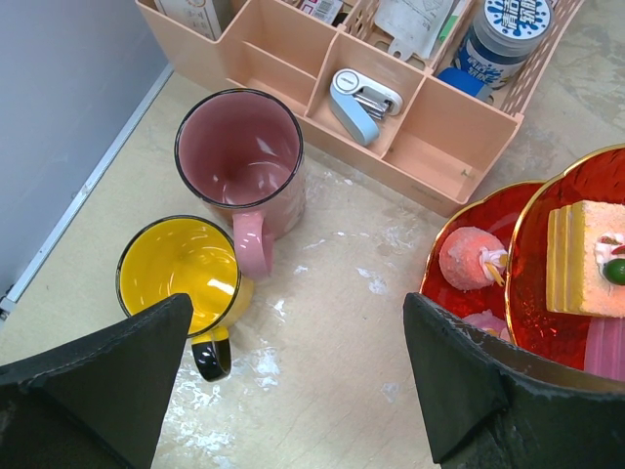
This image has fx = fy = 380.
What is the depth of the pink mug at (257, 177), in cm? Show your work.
True size ≈ 12.9 cm
Edges: (206, 97), (290, 229)
Size in pixels = √((290 - 206)² + (229 - 97)²) = 156 px
Distance = focal length · true size / size in pixels = 380 · 12.9 / 156 = 31.4 cm
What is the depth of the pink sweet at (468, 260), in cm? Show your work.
True size ≈ 5.3 cm
Edges: (460, 289), (478, 228)
Size in pixels = √((478 - 460)² + (289 - 228)²) = 64 px
Distance = focal length · true size / size in pixels = 380 · 5.3 / 64 = 31.5 cm
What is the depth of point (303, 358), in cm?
33.7
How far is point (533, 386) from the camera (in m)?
0.06
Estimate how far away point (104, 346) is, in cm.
9.0
